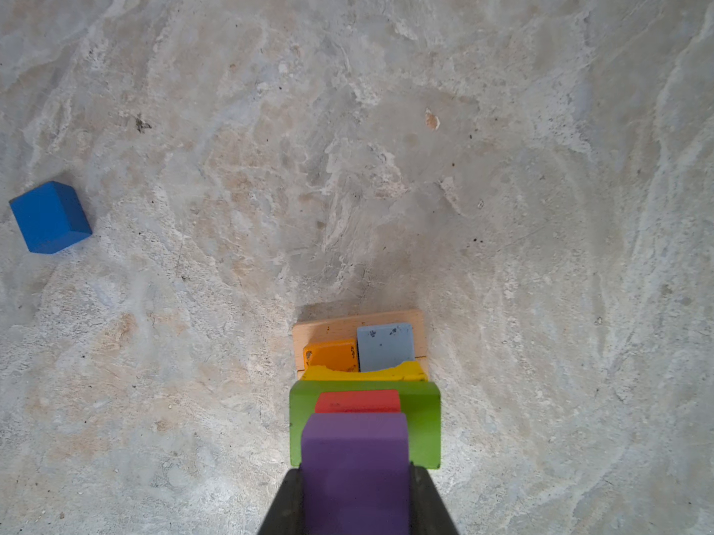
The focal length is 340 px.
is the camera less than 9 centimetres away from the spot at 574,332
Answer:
nope
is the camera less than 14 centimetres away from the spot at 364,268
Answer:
nope
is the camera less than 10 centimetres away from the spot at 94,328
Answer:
nope
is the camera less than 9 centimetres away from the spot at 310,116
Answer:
nope
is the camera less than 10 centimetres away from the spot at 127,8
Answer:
nope
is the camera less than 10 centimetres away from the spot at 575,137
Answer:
nope
